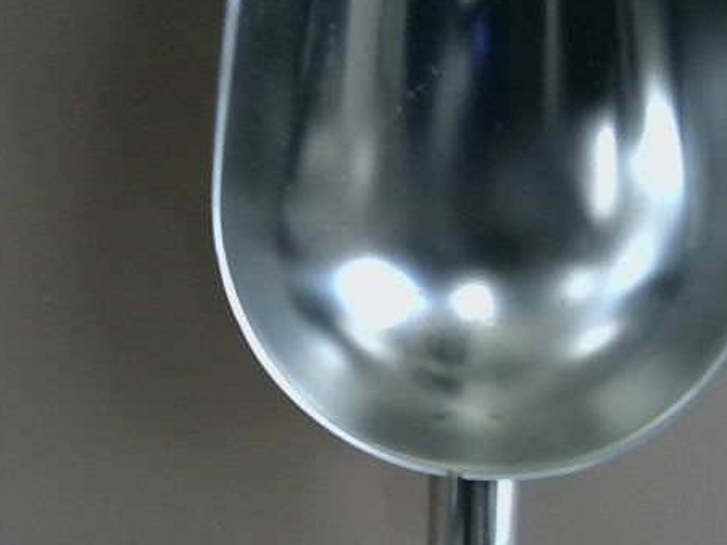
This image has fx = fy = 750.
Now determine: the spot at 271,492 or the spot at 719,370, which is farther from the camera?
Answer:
The spot at 271,492
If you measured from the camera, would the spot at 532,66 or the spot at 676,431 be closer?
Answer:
The spot at 532,66
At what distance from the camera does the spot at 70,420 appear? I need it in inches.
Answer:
Around 8.0 in
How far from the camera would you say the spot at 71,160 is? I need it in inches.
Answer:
Around 6.8 in
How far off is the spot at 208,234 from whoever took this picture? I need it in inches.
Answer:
Around 7.0 in
